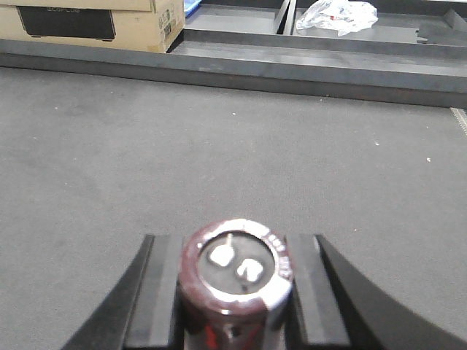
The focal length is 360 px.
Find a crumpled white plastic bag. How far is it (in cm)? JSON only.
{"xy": [339, 14], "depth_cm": 142.7}
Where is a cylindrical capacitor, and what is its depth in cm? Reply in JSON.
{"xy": [237, 273], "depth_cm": 8.8}
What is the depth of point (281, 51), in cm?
109.4
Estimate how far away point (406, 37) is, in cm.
138.3
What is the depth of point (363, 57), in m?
1.052
